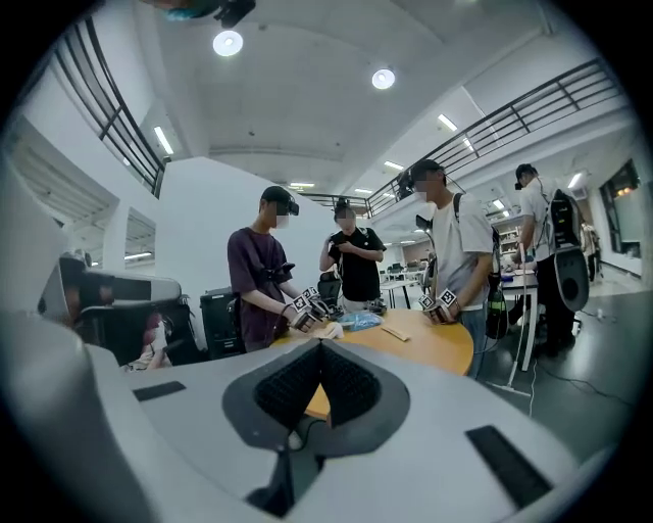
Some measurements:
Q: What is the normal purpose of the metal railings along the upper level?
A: They are normally used to prevent people from falling over the edge.
Q: What's the distance from my viewpoint to the table located at (439, 347) (feet)? Just the number.
A: 1.5
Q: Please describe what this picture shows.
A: A wide-angle view of a bright indoor space shows several people, including some wearing headgear and holding devices with black-and-white markers around a table with a curved edge, with railings above and other people and tables in the background.
Q: what depth is the surface at (340, 136) at
[feet] Just the number.
A: 12.3
Q: Where along the depth axis is the surface at (360, 122), counting from the camera (feet)? Just the number.
A: 10.8
